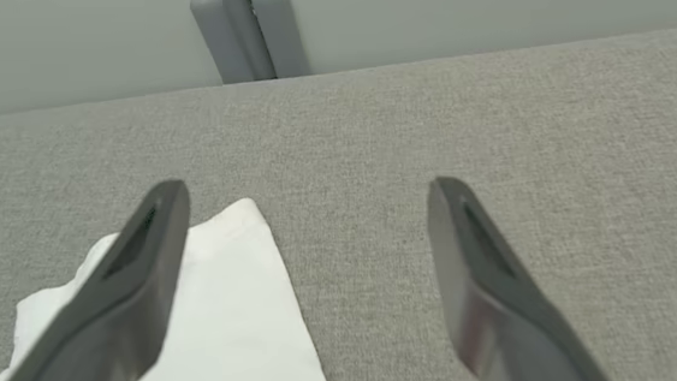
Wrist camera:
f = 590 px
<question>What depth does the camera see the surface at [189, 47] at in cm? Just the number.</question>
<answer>67.0</answer>
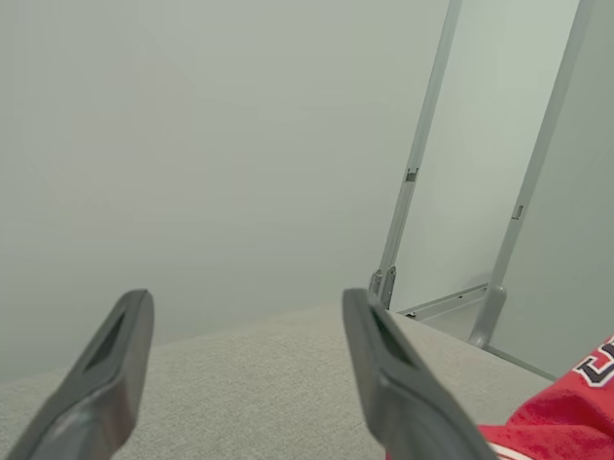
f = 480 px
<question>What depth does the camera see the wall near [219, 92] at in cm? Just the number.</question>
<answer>74.2</answer>
